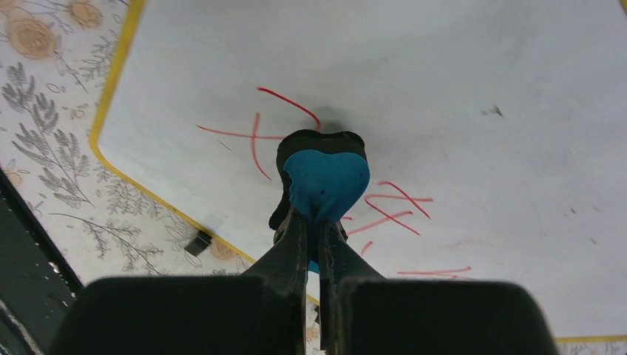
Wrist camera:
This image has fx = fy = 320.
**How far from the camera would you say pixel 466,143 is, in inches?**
5.7 inches

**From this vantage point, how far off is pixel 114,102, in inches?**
7.3 inches

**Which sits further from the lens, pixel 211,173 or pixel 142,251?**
Pixel 142,251

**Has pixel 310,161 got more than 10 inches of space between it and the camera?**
No

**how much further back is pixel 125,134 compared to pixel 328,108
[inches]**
2.2 inches

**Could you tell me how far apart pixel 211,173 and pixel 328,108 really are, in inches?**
4.0 inches

